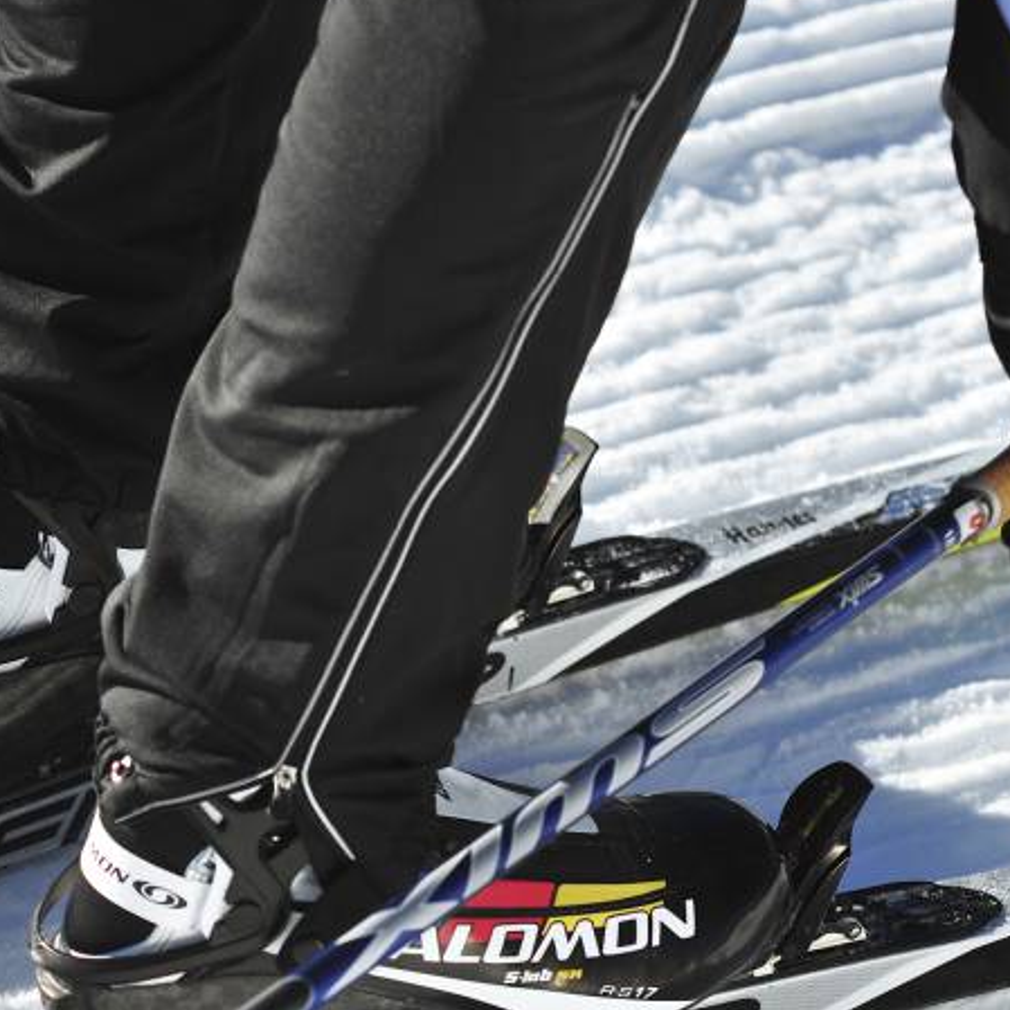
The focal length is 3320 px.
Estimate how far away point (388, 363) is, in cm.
104.5
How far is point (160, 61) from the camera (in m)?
1.252
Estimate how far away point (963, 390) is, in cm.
163.2
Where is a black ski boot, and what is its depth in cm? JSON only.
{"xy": [455, 979], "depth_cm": 122.4}
